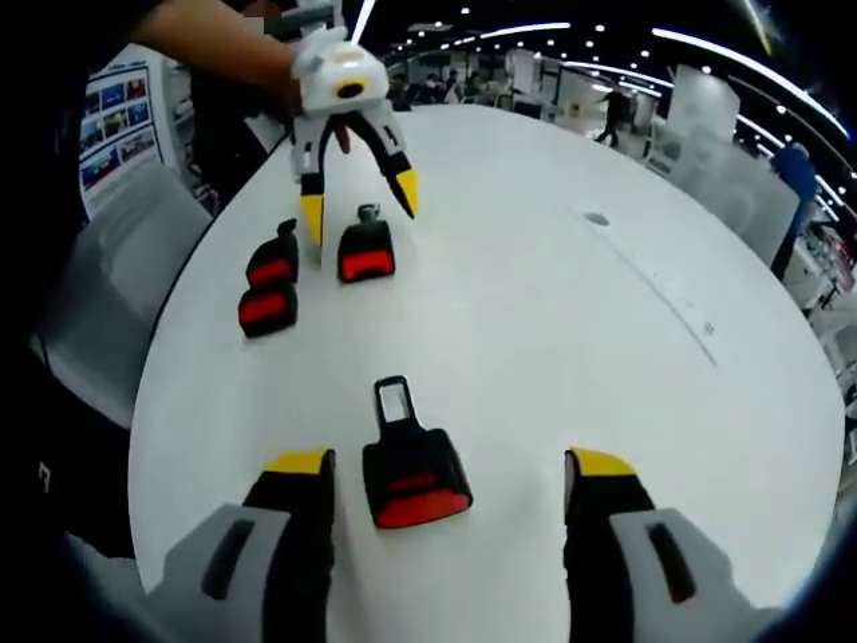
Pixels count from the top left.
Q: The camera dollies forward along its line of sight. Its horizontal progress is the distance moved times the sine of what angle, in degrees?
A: 41°.
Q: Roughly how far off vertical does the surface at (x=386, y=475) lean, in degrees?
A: 81°.
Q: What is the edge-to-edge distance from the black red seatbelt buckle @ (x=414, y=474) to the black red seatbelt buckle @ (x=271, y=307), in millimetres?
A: 88 mm.
